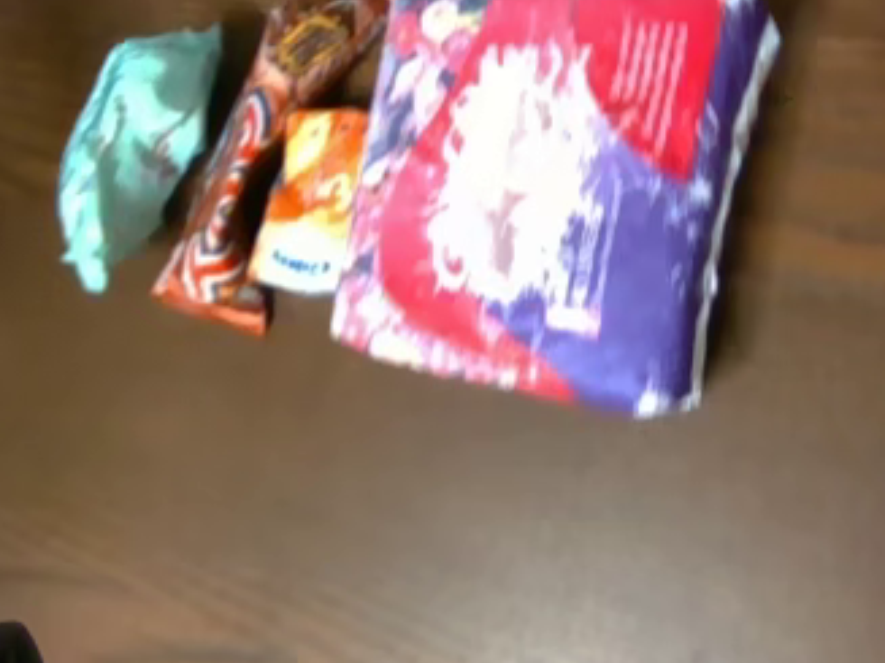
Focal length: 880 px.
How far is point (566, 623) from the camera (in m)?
0.325
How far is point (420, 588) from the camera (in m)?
0.351
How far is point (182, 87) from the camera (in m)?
0.350
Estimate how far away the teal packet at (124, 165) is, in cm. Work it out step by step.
True size ≈ 10.9 cm
Edges: (76, 269), (187, 31)
Apparent size = √((187 − 76)² + (269 − 31)²) = 263 px
Depth = focal length × true size / apparent size = 880 × 10.9 / 263 = 36.5 cm
